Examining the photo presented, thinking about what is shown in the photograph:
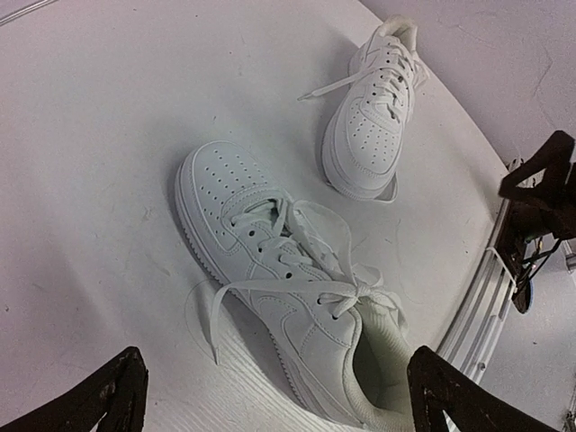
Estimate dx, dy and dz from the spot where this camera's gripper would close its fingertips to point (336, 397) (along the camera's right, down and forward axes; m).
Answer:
(0.037, 0.072, 0.081)

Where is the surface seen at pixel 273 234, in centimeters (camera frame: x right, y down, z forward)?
(-0.5, 1.6, 20.2)

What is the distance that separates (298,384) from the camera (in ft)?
0.738

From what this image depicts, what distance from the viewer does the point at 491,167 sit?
1.653 ft

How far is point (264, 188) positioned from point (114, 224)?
0.449ft

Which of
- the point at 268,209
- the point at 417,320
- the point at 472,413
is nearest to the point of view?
the point at 472,413

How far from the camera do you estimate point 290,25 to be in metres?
0.427

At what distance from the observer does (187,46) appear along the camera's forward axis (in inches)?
13.44

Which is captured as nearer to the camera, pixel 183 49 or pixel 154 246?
pixel 154 246

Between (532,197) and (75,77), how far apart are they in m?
0.463

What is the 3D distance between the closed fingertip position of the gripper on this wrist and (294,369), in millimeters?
145

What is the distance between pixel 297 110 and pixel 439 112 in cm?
30.6

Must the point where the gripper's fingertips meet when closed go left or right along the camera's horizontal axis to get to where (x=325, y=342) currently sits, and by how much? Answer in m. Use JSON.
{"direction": "right", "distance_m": 0.027}

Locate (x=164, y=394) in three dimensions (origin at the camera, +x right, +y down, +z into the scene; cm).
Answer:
(-9.5, 15.1, 20.8)

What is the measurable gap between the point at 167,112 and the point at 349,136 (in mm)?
193

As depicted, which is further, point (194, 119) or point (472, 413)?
point (194, 119)

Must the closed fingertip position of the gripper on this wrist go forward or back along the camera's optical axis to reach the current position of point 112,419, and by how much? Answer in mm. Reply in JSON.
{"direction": "back", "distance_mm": 23}

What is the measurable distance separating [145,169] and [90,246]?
88mm

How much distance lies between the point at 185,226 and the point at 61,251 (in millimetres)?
116

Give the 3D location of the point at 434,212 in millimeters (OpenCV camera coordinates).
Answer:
(213, 3, 388)

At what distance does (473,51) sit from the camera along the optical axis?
0.481 metres

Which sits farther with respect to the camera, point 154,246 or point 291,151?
point 291,151

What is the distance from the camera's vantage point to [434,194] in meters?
0.401

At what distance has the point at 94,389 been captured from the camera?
62mm

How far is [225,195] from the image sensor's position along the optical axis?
0.728 ft

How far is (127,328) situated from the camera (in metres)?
0.218

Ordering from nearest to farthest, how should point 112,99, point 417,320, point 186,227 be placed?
point 186,227 < point 112,99 < point 417,320
